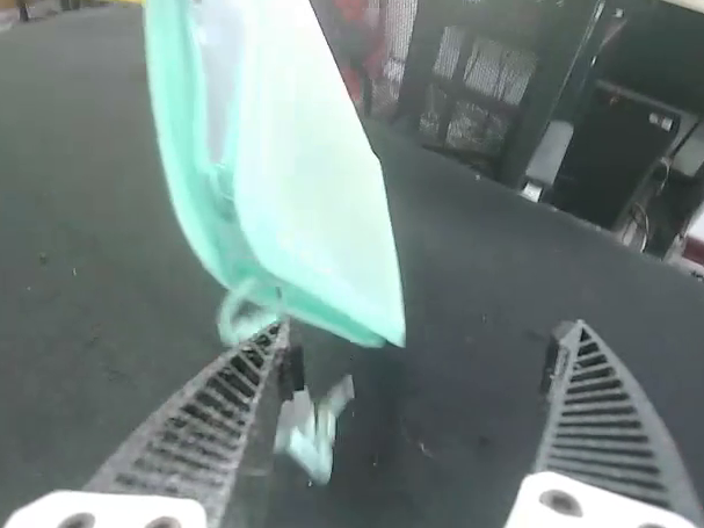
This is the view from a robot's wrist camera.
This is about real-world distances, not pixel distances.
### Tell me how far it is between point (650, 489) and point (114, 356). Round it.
That's roughly 30 centimeters.

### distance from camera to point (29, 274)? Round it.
Approximately 35 centimeters.

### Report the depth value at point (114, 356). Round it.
The depth is 31 centimeters.

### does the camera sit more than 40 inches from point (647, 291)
no

